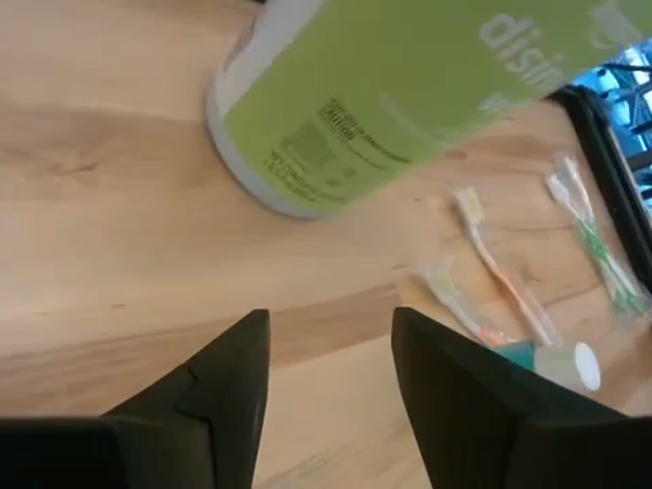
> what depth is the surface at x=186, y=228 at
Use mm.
201 millimeters
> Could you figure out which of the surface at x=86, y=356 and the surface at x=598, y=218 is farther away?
the surface at x=598, y=218
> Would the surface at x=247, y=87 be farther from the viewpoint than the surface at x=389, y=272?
nope
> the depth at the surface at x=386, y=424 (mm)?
241 millimeters
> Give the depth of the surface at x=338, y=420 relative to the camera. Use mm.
222 millimeters
